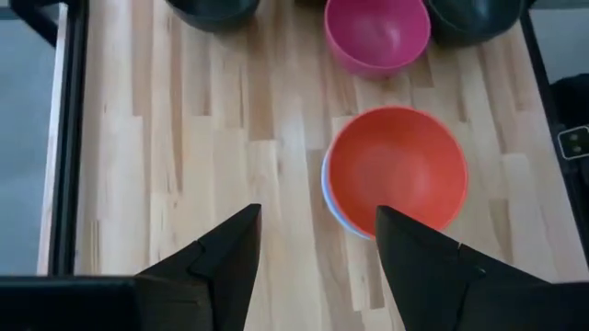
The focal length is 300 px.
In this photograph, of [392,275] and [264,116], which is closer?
[392,275]

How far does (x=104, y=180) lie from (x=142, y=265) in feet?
0.427

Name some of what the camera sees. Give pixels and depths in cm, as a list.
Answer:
- magenta bowl (377,33): 47.1 cm

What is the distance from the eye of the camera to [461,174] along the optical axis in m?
0.320

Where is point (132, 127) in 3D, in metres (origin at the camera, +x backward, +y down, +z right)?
(-0.433, -0.060, -0.240)

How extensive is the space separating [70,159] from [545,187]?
2.313 feet

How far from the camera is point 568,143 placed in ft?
1.495

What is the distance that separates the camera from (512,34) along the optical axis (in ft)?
1.707

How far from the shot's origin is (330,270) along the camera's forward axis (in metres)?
0.410

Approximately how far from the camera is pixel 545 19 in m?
0.571

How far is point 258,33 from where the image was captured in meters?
0.482

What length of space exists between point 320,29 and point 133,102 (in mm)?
316

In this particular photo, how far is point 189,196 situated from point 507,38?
1.951 feet

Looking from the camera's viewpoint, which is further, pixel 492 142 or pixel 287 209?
pixel 492 142

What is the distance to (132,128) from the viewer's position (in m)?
0.433

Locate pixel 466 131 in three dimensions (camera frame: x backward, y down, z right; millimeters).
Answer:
(-472, -58, 271)

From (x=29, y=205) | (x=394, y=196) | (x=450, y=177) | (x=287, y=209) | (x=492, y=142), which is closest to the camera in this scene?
(x=450, y=177)

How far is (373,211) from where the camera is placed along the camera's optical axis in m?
0.368
